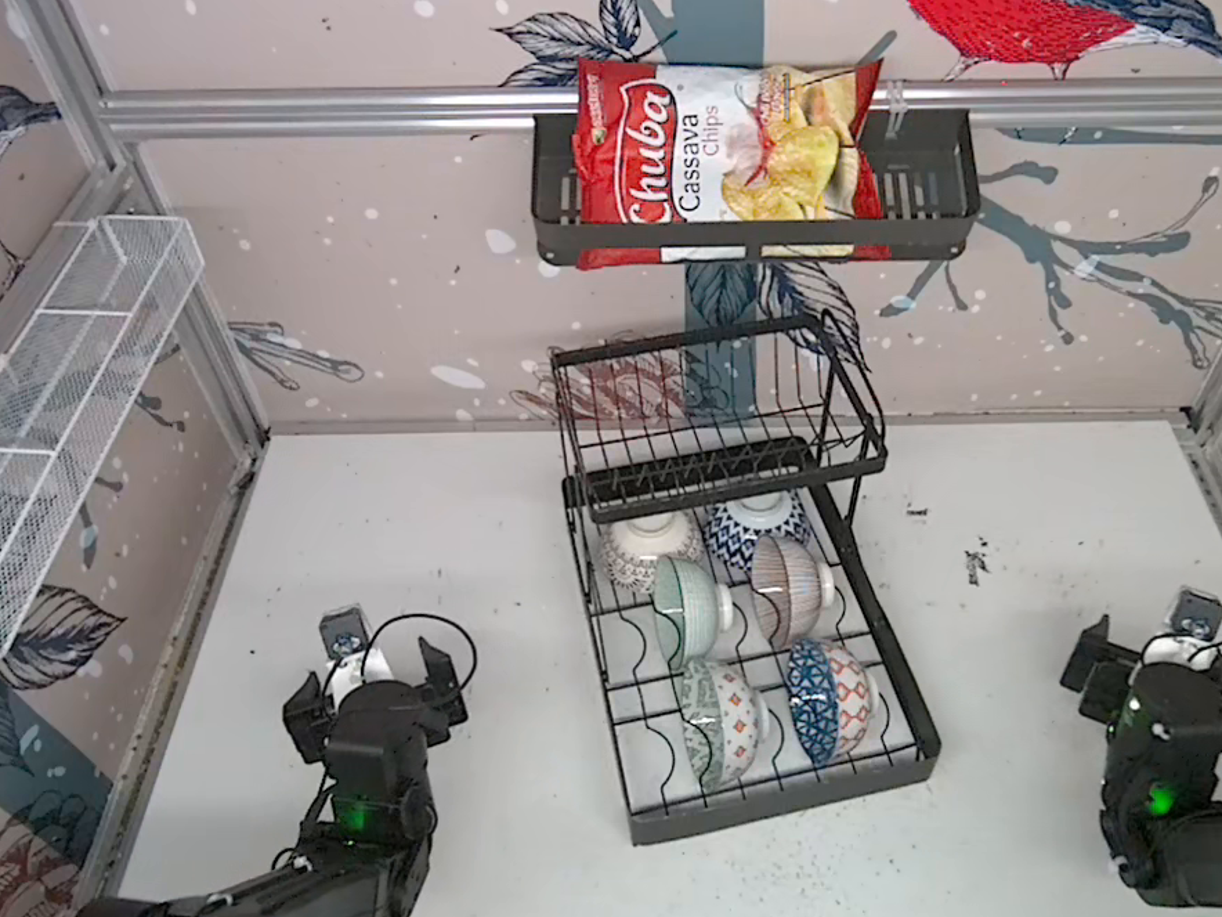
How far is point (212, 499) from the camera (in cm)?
121.5
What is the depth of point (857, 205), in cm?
90.4
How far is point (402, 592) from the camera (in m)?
1.08
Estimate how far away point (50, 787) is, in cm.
89.6
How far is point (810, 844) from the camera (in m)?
0.90
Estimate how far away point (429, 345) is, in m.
1.19
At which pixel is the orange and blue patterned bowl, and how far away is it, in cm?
(737, 526), 104.7 cm
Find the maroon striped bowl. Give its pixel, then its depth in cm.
(791, 591), 95.1 cm
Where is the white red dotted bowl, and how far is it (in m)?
(636, 548), 1.035 m
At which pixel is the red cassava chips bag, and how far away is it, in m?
(660, 141), 0.888 m
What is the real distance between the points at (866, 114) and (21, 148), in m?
0.74
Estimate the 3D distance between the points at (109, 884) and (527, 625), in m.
0.45
